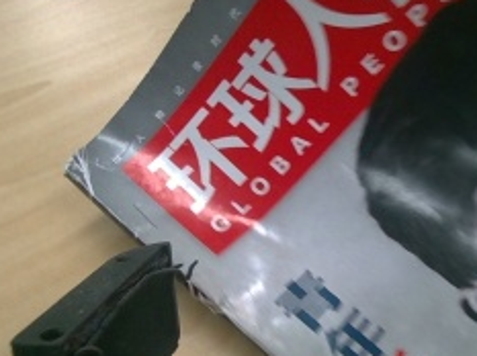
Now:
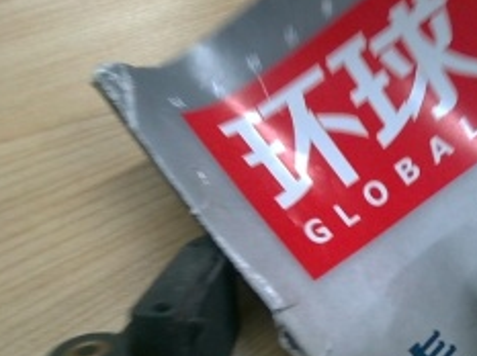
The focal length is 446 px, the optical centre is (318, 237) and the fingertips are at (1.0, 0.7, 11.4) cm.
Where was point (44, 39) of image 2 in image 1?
[56, 113]
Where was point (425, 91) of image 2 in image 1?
[279, 107]
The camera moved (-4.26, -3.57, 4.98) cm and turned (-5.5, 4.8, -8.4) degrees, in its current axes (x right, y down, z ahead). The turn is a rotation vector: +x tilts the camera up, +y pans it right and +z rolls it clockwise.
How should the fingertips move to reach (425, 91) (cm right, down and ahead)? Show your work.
Match in image 1: (279, 107)
Lens distortion: small
With the camera's turn undone = (279, 107) rotated by (5.5, -4.8, 8.4) degrees = (263, 50)
Shift in x = 263 - 425 = -162 px
Pixels from centre = 263 - 318 = -55 px
Depth = (focal length · move right - pixels from centre · move ahead) / shift = (446 · (-4.26) - (-55) · 4.98) / (-162) = (-1899.96 - (-273.9)) / (-162) = -1626.06 / (-162) = 10.0 cm
Right of the camera = (x - centre x) · depth / focal length = (425 - 318) · 10.0 / 446 = 2.4 cm
Down from the camera = (y - centre y) · depth / focal length = (91 - 237) · 10.0 / 446 = -3.3 cm
Offset = (right, down, depth) - fingertips = (2.4, -3.3, 10.0) - (1.0, 0.7, 11.4) = (1.4, -4.0, -1.4) cm
Between the fingers? no
